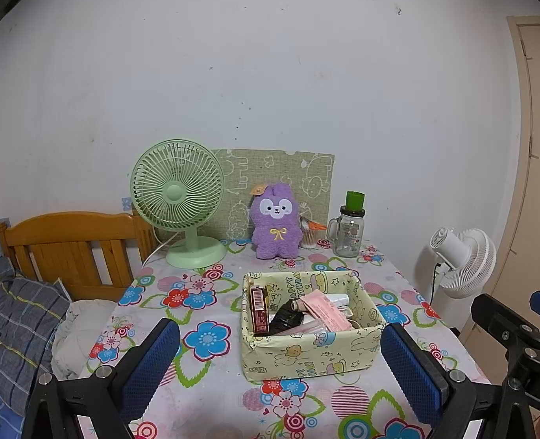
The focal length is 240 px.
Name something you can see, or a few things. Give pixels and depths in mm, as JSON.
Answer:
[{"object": "plush", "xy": [276, 226], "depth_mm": 642}, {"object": "box", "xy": [308, 354], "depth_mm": 268}]

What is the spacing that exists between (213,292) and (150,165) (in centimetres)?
30.6

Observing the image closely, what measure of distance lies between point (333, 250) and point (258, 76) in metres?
0.568

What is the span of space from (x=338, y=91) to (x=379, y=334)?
2.205ft

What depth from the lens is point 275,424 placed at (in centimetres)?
22.3

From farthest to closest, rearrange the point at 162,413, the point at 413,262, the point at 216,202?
the point at 413,262 > the point at 216,202 > the point at 162,413

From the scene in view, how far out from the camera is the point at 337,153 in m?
0.716

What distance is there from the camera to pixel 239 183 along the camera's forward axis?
723mm

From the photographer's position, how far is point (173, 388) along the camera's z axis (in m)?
0.265

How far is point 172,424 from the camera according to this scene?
8.15 inches

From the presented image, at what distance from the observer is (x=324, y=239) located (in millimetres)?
784

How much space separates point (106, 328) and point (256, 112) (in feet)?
2.148

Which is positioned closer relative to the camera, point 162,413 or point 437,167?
point 162,413

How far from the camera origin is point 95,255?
72.6 cm

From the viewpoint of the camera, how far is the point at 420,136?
0.713 m

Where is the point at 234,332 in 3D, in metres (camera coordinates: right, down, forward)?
(-0.063, 0.195, 0.387)

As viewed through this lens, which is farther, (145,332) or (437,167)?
(437,167)

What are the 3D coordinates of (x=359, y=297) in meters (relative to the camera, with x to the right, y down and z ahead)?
(0.145, 0.123, 0.359)
